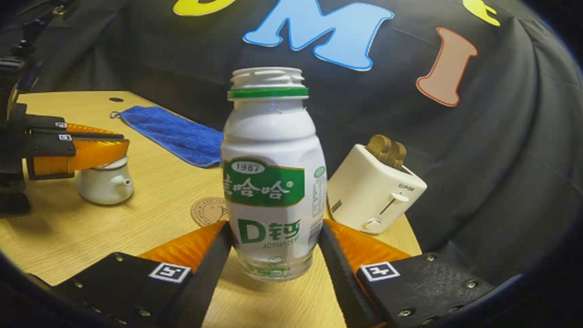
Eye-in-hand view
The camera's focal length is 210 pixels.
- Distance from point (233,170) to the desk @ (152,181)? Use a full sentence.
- The straight-line distance between the desk @ (152,181) and point (233,170) is 253 millimeters.
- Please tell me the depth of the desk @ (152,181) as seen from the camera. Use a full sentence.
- Looking through the camera, the desk @ (152,181) is about 265 millimeters away.
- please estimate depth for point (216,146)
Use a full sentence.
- From the viewpoint of this photo, point (216,146) is 435 millimeters away.
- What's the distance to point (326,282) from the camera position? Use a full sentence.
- The scene depth at point (326,282) is 231 millimeters.
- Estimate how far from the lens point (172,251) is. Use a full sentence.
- The estimated depth of point (172,251) from the camera is 87 millimeters.
